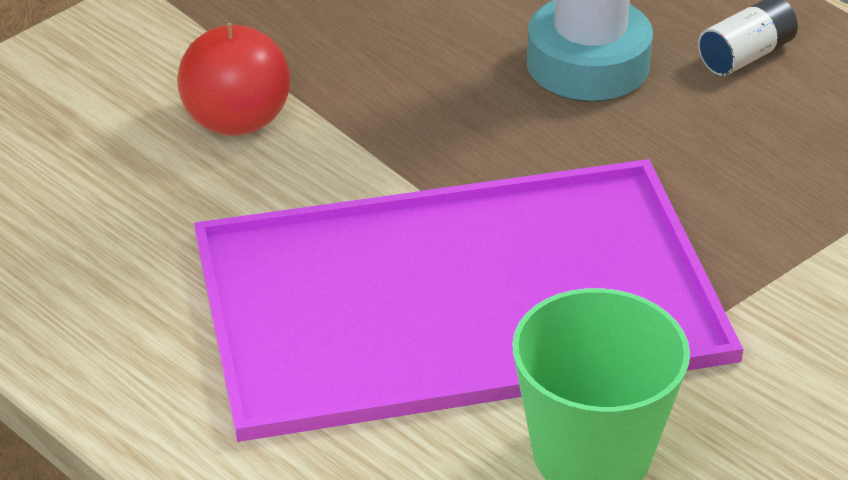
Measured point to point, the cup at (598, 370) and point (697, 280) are 12cm apart.
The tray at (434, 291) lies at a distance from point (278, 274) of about 9cm.
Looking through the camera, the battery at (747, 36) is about 125cm away.
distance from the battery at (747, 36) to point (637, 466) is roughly 38cm
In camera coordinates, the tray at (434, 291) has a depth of 110cm.
